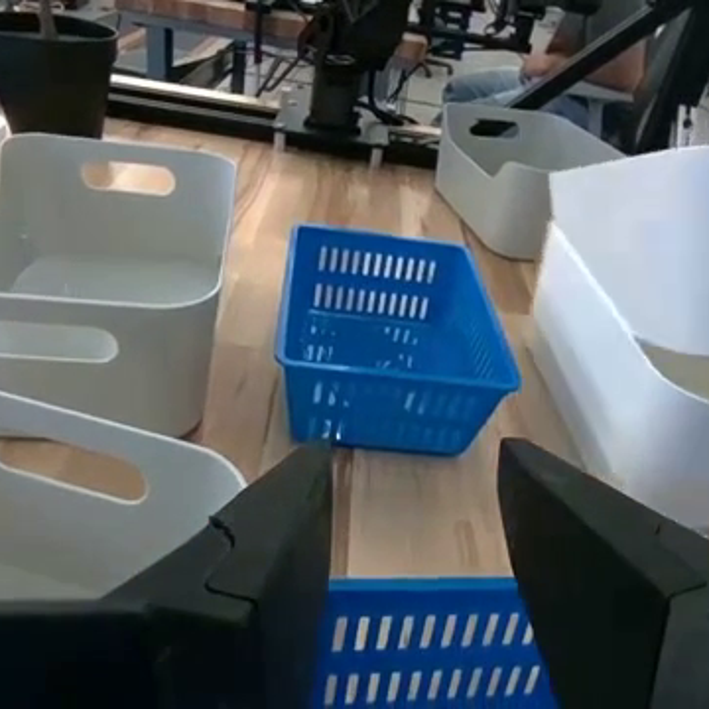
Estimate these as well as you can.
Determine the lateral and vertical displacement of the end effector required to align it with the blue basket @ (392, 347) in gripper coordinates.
right by 0.2 inches, then down by 2.9 inches
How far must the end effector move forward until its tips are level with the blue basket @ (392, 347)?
11.1 inches
